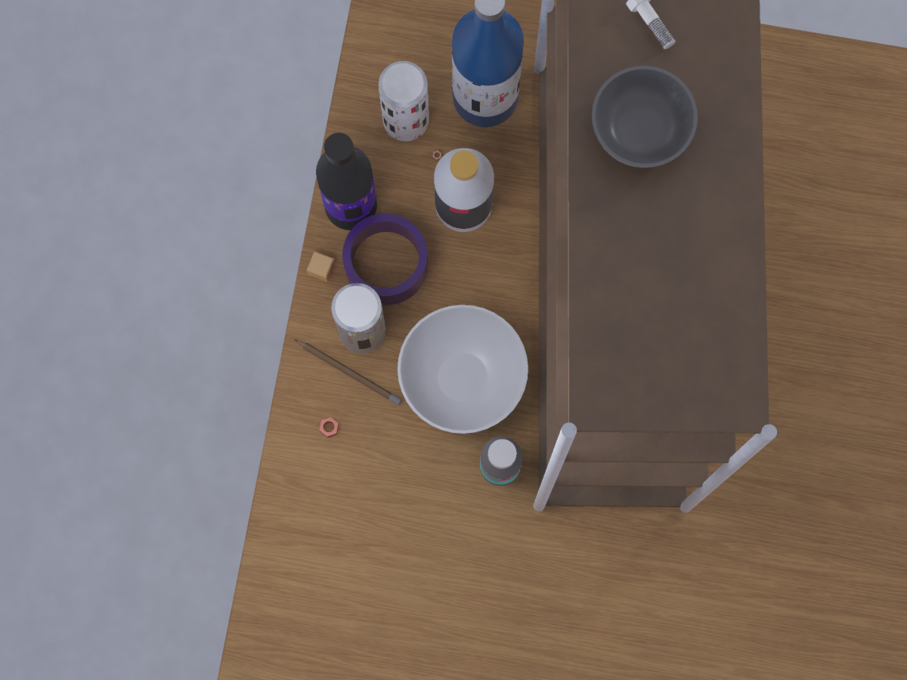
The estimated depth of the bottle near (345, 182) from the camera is 2.04 m.
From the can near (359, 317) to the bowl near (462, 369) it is 0.17 m.
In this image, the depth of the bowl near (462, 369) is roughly 2.17 m.
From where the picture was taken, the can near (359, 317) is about 2.05 m away.
